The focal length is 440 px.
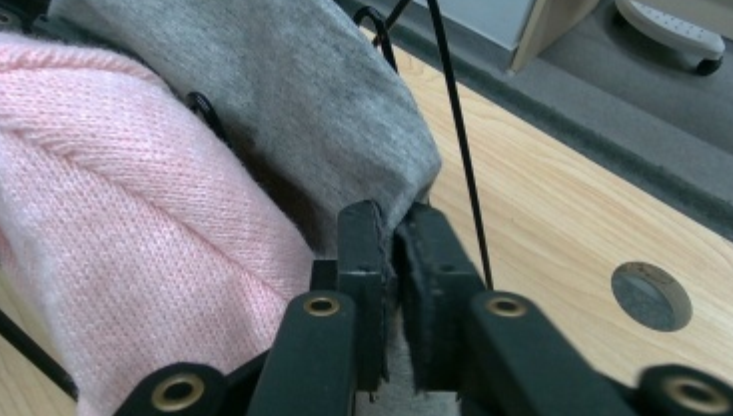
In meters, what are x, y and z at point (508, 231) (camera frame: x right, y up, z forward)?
(0.100, -0.016, 0.311)

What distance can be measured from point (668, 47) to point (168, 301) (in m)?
1.908

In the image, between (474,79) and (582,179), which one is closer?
(582,179)

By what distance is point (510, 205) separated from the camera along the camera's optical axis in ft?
1.069

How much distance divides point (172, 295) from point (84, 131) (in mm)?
36

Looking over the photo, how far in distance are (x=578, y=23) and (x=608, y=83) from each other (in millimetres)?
348

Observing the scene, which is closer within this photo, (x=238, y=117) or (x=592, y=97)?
(x=238, y=117)

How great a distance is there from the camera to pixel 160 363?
0.294 feet

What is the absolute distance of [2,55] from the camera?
7.8cm

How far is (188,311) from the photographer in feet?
0.294

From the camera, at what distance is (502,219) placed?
317 mm

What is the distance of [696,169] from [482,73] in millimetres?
646

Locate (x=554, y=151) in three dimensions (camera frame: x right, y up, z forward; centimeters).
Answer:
(15.4, 4.7, 36.3)

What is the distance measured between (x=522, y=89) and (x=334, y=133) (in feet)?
4.594

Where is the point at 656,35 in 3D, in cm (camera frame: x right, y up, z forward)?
(94.9, 56.7, 145.2)

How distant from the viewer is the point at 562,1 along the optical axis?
133.9 cm

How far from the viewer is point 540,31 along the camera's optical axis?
1.348m

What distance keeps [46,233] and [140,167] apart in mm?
22

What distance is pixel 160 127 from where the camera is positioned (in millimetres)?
89

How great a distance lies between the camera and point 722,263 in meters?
0.309

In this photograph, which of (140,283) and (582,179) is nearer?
(140,283)

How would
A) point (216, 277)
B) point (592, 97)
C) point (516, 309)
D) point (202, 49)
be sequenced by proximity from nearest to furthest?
point (516, 309) < point (216, 277) < point (202, 49) < point (592, 97)

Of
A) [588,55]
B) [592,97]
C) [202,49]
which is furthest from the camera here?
[588,55]
